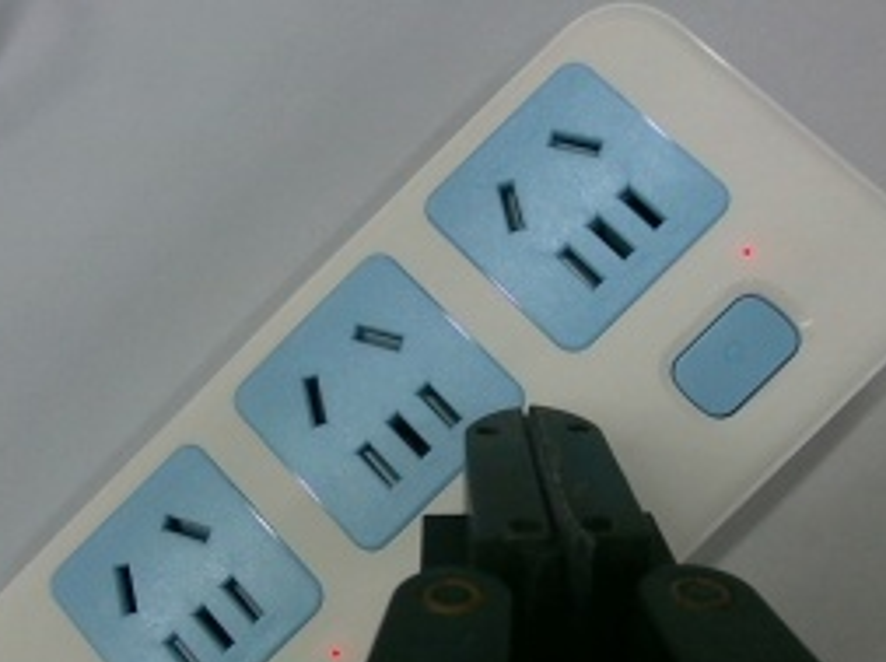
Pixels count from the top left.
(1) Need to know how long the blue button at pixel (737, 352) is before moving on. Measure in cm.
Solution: Approximately 1.8 cm.
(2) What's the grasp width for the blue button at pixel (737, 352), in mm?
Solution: Maybe 11 mm.
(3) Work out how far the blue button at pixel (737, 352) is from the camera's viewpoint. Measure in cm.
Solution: 11.0 cm from the camera.
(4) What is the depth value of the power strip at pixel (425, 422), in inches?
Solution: The power strip at pixel (425, 422) sits about 4.5 in away.
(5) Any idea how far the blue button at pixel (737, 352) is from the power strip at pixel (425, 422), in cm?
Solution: Looks like 4.7 cm.
